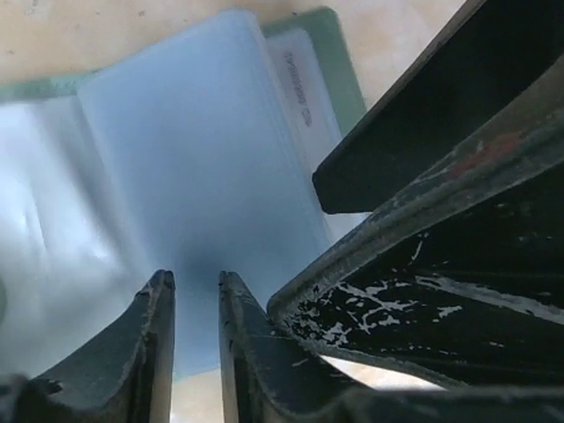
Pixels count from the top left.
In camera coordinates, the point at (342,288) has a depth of 9.7 cm.
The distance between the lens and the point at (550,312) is 8.1 cm.
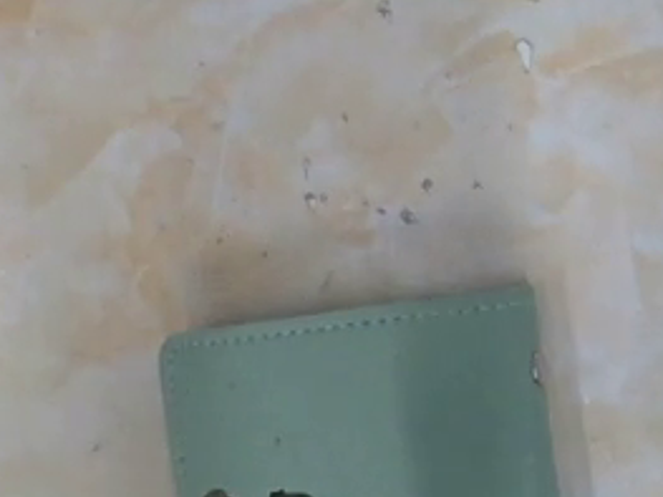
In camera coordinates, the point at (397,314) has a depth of 22.3 cm.
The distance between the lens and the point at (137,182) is 24.5 cm.
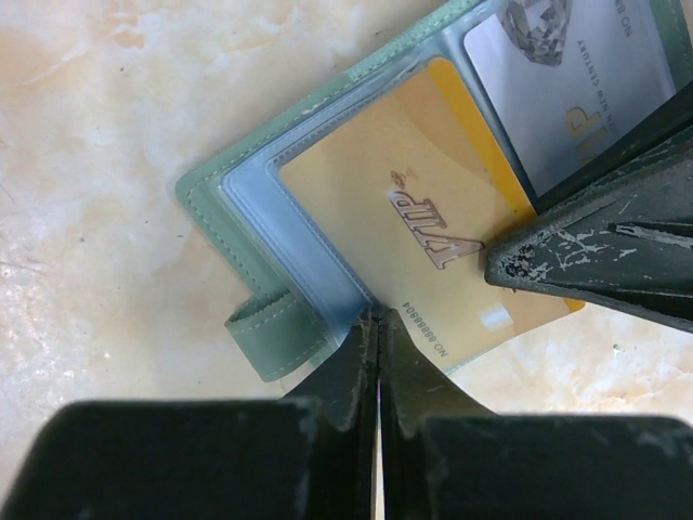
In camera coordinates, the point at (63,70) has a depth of 12.7 cm.
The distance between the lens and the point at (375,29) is 14.2 cm.
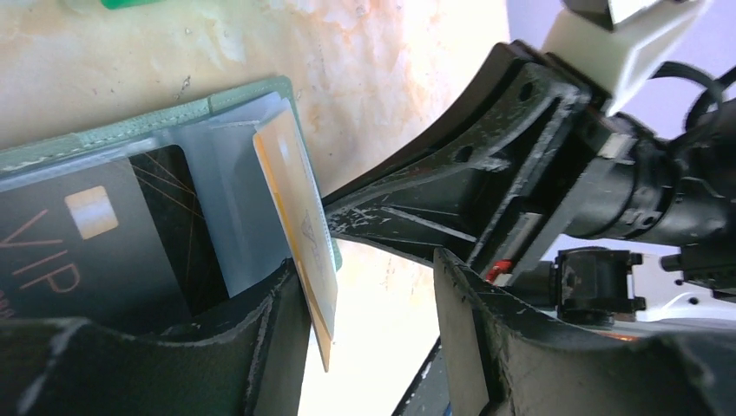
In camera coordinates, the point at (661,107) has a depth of 58.6 cm.
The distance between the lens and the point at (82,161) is 10.5 cm.
